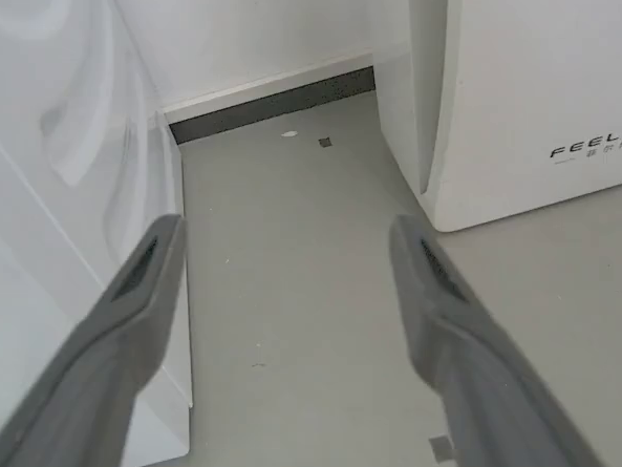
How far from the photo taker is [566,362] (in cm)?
49.4

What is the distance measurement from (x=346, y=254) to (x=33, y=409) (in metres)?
0.563

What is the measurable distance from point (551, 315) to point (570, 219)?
0.129 meters

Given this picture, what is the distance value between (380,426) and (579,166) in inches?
13.17

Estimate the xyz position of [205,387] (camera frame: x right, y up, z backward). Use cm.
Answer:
(-11.0, -15.9, -53.9)

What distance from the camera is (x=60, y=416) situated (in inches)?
2.62

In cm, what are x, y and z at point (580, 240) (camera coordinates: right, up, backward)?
(29.1, -0.7, -57.5)

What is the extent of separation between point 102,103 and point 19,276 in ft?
0.852

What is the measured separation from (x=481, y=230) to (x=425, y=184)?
0.304 feet

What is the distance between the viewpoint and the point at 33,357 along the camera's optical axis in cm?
31.7

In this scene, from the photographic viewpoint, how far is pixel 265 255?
645 mm

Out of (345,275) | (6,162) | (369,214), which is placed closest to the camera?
(6,162)

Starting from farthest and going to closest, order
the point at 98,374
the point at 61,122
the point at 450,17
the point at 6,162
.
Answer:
the point at 450,17 > the point at 61,122 > the point at 6,162 > the point at 98,374

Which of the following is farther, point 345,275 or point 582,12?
point 345,275

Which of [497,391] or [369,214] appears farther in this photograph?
[369,214]

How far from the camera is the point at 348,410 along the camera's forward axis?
19.66 inches

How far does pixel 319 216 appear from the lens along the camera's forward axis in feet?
2.210

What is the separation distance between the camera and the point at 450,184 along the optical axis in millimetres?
531

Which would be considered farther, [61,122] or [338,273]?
[338,273]

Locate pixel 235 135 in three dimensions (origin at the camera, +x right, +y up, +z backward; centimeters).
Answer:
(-12.4, 16.2, -83.8)

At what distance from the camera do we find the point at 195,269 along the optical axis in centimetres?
65.3

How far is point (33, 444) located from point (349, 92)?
815 millimetres

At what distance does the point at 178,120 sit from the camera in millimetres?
803
